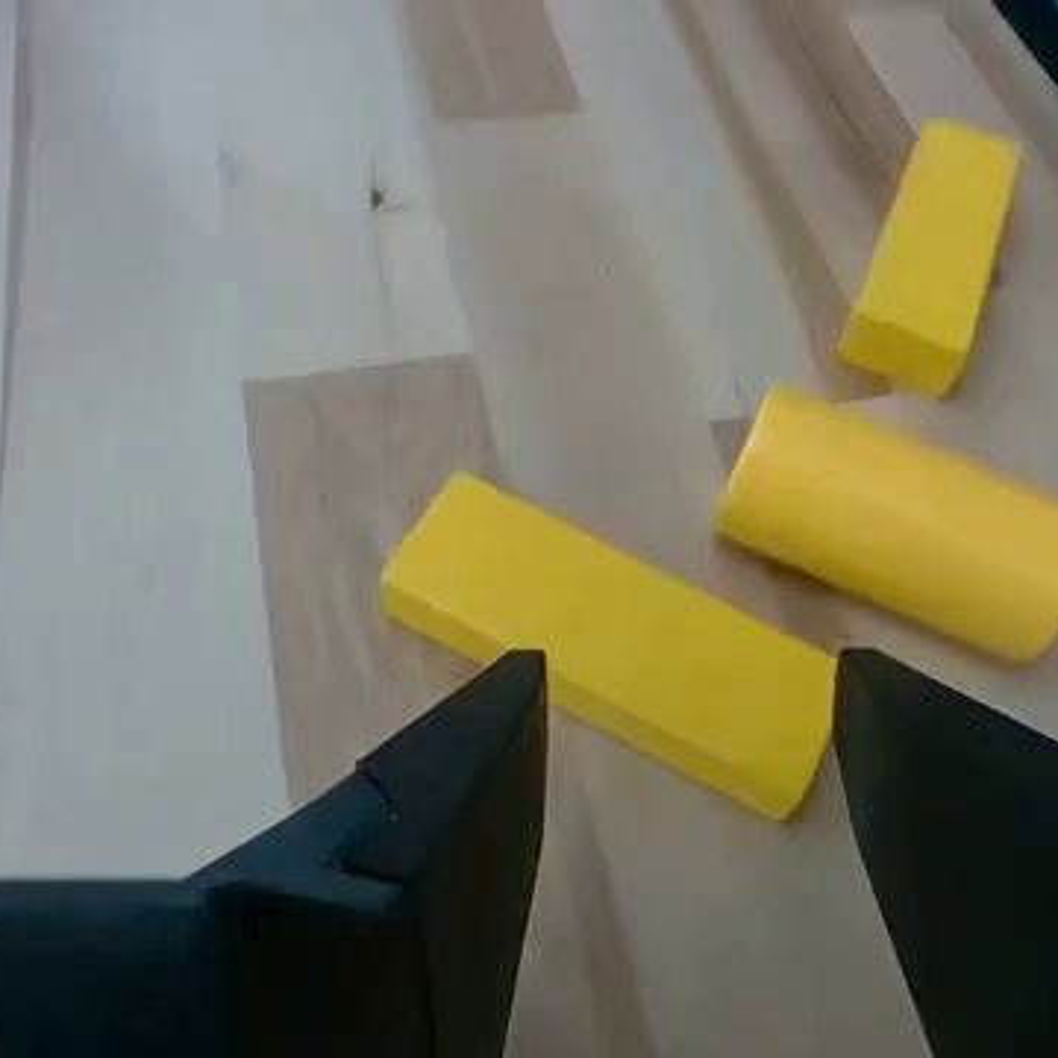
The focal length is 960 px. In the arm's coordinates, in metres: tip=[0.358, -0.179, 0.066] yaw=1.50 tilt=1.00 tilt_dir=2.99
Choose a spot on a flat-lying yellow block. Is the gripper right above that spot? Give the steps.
Flat-lying yellow block: at (606, 645)
Spot straight below the gripper: (625, 852)
Gap right in the image ~ -0.006 m
Gap up in the image ~ 0.027 m
Image right, in the arm's axes = (cos(yaw), sin(yaw)) = (cos(1.50), sin(1.50)) = (0.071, 0.997)
Image up, in the arm's axes = (-sin(yaw), cos(yaw)) = (-0.997, 0.071)
Move = gap right * image right + gap up * image up = -0.006 * (0.071, 0.997) + 0.027 * (-0.997, 0.071) = (-0.027, -0.004) m
Target = tip + move = (0.358, -0.179) + (-0.027, -0.004) = (0.331, -0.183) m
Distance to move = sqrt((-0.027)**2 + (-0.004)**2) = 0.027 m
Lined up (within 0.02 m)? 0.027 >= 0.02, so no
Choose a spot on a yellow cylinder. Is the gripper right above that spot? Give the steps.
Yellow cylinder: at (912, 524)
Spot straight below the gripper: (625, 852)
Gap right in the image ~ 0.044 m
Gap up in the image ~ 0.046 m
Image right, in the arm's axes = (cos(yaw), sin(yaw)) = (cos(1.50), sin(1.50)) = (0.071, 0.997)
Image up, in the arm's axes = (-sin(yaw), cos(yaw)) = (-0.997, 0.071)
Move = gap right * image right + gap up * image up = 0.044 * (0.071, 0.997) + 0.046 * (-0.997, 0.071) = (-0.043, 0.047) m
Target = tip + move = (0.358, -0.179) + (-0.043, 0.047) = (0.315, -0.132) m
Distance to move = sqrt((-0.043)**2 + 0.047**2) = 0.064 m
Lined up (within 0.02 m)? 0.064 >= 0.02, so no
